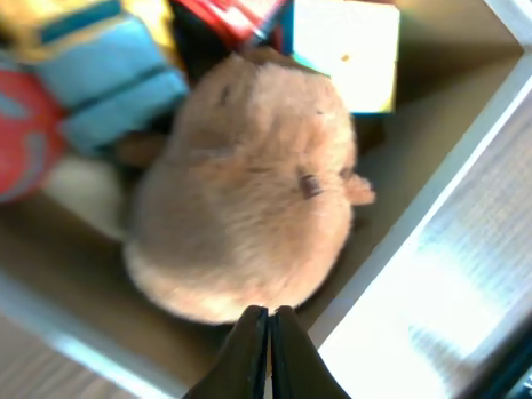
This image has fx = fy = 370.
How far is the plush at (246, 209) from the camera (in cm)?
14.3
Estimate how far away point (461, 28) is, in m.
0.16
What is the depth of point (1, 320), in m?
0.21
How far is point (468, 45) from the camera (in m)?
0.17
